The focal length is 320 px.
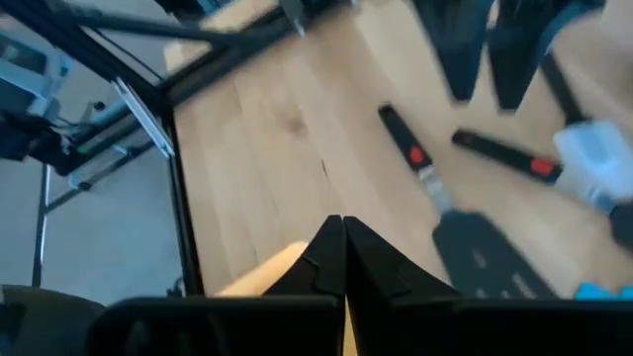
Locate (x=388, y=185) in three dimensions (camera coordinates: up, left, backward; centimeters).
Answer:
(-1.1, -9.4, -41.3)

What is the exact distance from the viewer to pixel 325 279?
2.54 inches

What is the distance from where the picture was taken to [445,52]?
0.211 meters

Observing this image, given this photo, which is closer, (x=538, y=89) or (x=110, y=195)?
(x=538, y=89)

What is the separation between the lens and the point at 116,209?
184.2 centimetres

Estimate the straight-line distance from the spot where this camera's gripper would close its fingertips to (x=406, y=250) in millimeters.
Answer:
290

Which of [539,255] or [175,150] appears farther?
[175,150]

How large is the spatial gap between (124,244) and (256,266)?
5.267 feet

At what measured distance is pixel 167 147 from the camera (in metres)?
0.583

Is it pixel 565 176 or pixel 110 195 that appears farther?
pixel 110 195

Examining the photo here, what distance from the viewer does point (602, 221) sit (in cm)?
31.6

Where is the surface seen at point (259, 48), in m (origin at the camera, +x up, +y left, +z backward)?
(0.237, 0.103, -0.594)

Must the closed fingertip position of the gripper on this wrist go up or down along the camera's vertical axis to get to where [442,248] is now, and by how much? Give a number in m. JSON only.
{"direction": "down", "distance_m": 0.062}

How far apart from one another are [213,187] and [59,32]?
309 mm

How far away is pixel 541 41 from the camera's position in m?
0.220

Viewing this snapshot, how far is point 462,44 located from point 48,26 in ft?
1.780

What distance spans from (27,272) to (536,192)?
8.488 ft

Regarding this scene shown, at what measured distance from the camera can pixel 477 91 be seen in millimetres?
414

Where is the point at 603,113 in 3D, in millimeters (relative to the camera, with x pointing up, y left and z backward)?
(70, -318, -351)

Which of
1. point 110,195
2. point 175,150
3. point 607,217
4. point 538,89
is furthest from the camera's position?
point 110,195

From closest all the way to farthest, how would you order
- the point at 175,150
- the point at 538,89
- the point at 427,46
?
the point at 538,89 < the point at 427,46 < the point at 175,150

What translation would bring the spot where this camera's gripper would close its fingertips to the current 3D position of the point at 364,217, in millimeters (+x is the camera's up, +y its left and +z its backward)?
(-33, -52, -300)

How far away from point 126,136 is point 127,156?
4.991 ft

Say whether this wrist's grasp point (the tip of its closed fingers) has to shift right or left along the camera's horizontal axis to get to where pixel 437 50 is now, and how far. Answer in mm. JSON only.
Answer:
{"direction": "right", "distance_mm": 71}

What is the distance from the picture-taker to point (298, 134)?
0.497 m

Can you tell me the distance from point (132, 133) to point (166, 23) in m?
0.248

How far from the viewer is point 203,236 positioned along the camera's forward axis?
494mm
